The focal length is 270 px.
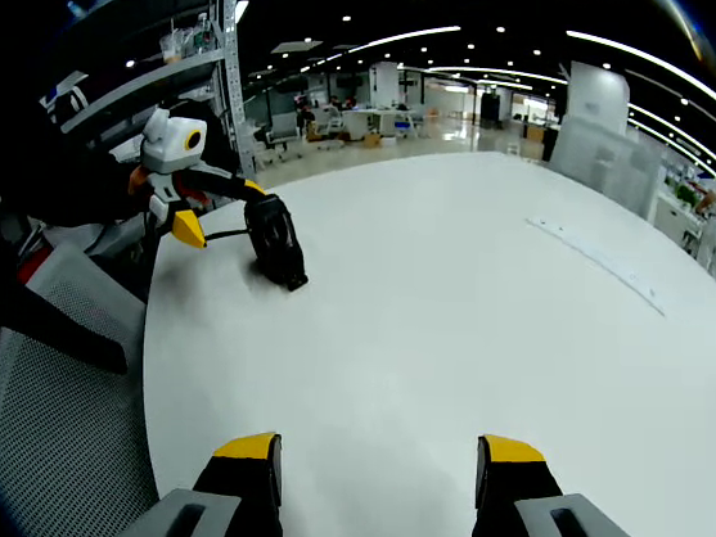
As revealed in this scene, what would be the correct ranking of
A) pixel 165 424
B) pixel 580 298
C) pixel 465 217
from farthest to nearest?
pixel 465 217, pixel 580 298, pixel 165 424

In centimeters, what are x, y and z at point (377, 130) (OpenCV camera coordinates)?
(27.8, -236.2, 420.0)

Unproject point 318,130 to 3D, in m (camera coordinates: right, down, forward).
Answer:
(-0.748, -2.503, 4.433)

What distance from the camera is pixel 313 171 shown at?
10.502 ft

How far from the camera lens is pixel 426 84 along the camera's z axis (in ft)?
15.42

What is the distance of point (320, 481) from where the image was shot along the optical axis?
12.9 centimetres

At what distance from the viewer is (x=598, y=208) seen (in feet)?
1.52

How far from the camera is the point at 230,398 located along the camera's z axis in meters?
0.18

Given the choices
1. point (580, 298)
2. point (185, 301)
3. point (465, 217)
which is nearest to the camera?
point (580, 298)

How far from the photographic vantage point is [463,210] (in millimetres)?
410

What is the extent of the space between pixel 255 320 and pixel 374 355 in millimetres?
123

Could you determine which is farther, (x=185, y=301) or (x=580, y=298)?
(x=185, y=301)

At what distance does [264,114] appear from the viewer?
453.7 cm

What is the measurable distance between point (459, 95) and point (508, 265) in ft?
20.30

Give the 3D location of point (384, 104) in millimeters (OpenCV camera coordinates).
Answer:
(461, -3331, 4763)

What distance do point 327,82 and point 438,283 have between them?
6.00 meters

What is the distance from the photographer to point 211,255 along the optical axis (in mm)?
371

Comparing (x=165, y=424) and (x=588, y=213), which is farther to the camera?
(x=588, y=213)

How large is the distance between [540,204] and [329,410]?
0.52 m

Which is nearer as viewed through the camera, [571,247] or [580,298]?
[580,298]

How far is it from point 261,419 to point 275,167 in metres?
3.92

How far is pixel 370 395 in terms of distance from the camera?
0.18 metres

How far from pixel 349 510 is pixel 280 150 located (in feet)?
16.11
